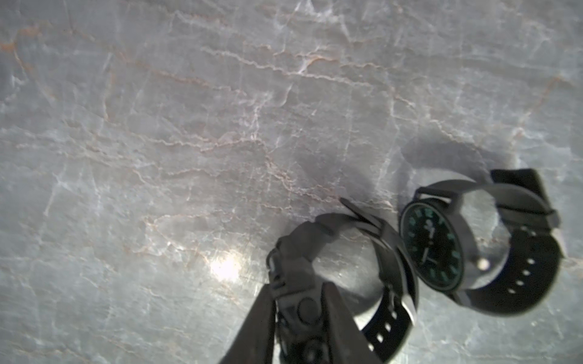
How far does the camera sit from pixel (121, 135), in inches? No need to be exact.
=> 5 inches
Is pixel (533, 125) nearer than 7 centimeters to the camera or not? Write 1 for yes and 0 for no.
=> 0
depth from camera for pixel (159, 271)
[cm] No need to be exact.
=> 12 centimeters
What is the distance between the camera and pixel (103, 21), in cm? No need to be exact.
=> 12 centimeters
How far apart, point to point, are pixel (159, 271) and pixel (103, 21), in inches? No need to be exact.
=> 6 inches
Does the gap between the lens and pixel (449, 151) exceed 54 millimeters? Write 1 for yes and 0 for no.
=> 1
